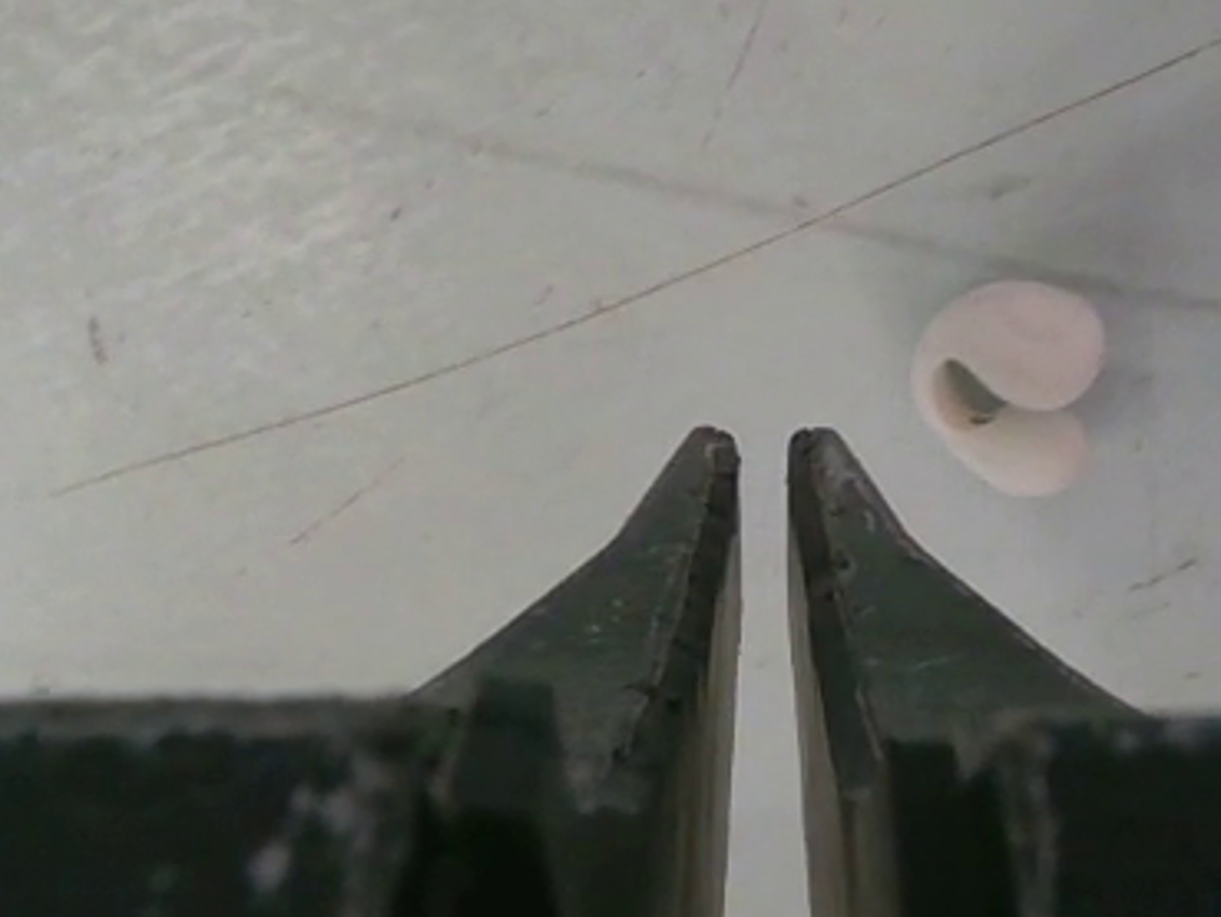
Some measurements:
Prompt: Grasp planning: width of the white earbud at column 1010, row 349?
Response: 21 mm

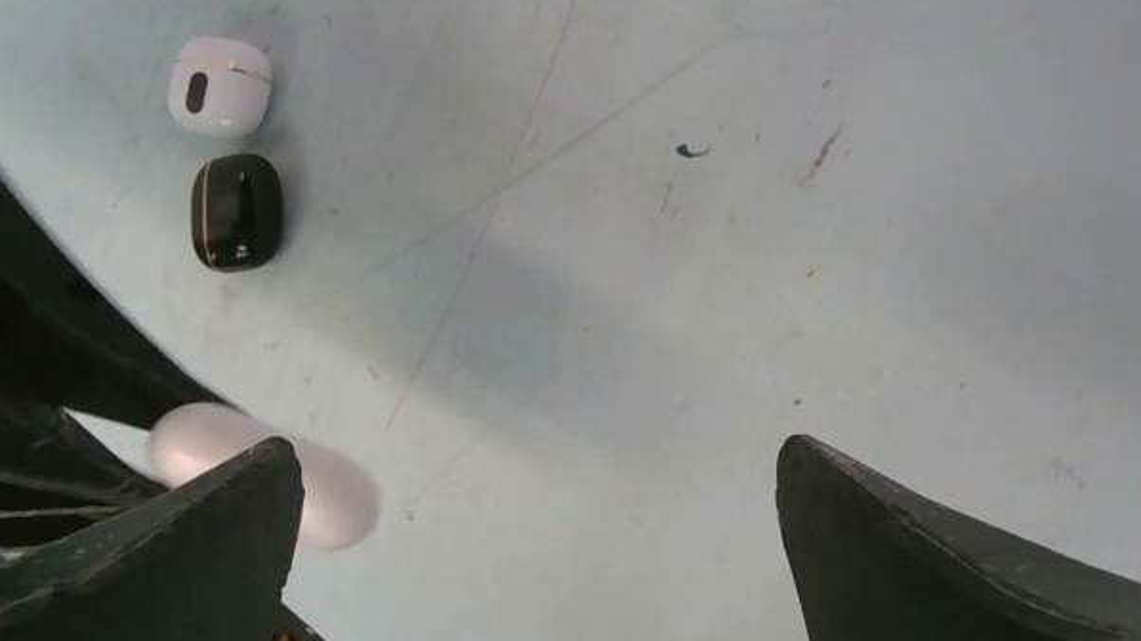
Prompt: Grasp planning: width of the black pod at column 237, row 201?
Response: 41 mm

